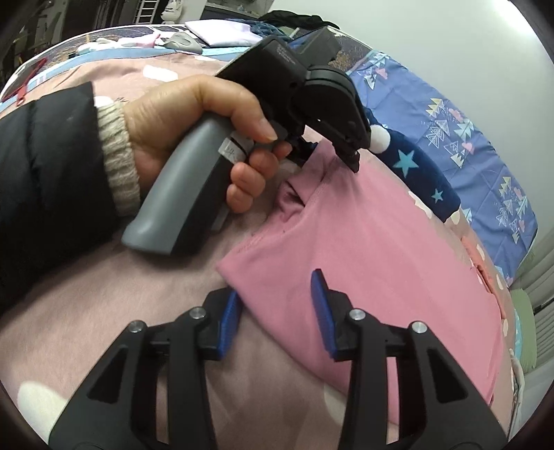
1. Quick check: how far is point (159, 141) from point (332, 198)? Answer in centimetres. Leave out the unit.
14
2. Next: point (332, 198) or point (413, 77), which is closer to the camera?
point (332, 198)
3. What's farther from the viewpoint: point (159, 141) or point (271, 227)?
point (271, 227)
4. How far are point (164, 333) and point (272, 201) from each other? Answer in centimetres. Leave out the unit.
12
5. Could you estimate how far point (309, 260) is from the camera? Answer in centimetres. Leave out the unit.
13
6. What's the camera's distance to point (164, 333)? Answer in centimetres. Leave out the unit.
6
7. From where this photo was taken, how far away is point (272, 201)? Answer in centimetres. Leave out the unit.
16
